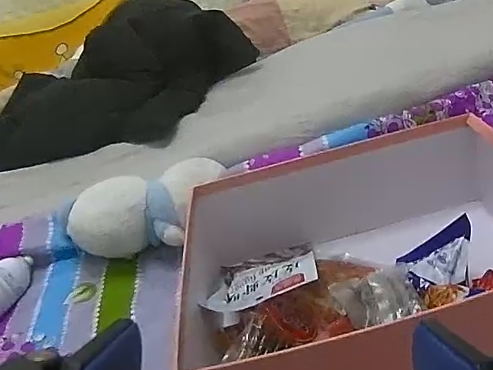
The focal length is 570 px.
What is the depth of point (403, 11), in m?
1.218
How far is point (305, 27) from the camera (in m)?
1.412
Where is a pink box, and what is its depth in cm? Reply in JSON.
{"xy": [376, 198], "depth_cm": 67.1}
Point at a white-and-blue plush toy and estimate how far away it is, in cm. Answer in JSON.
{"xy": [125, 215], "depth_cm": 71.7}
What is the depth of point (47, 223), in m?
0.835
